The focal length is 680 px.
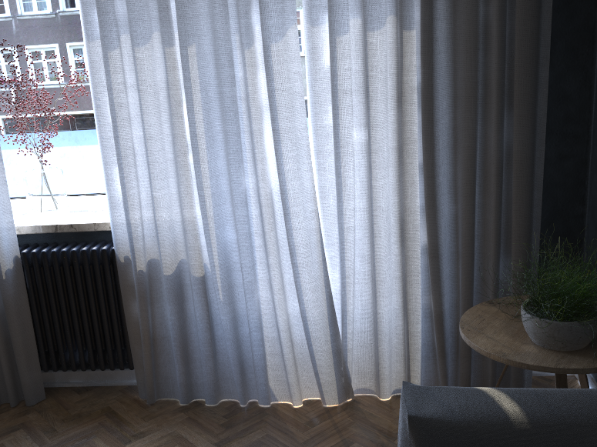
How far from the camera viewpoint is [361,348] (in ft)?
9.97

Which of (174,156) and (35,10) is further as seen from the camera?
(35,10)

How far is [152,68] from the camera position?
2.74 meters

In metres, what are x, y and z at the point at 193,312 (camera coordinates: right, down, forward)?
(-0.47, 0.40, 3.03)

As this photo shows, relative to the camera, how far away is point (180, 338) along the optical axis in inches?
119

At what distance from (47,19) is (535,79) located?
214 centimetres

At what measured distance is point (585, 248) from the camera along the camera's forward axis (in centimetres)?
301

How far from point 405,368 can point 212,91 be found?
57.6 inches

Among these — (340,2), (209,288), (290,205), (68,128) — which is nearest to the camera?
(340,2)

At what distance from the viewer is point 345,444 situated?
272 centimetres

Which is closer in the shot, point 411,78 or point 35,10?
point 411,78

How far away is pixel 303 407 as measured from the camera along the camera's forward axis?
3023 millimetres

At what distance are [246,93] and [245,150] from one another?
23 cm

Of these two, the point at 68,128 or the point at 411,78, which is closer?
the point at 411,78

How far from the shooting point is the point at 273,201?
2852mm

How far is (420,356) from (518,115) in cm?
110

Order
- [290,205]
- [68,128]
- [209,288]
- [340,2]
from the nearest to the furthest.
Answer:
1. [340,2]
2. [290,205]
3. [209,288]
4. [68,128]

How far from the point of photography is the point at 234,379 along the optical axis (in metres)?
3.04

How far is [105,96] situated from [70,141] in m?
0.57

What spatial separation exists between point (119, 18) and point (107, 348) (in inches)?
57.3

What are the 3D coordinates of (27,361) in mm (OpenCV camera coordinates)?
(-1254, 641, 3134)

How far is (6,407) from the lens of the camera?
3185 mm

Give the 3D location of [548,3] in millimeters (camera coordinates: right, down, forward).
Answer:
(950, -835, 2625)
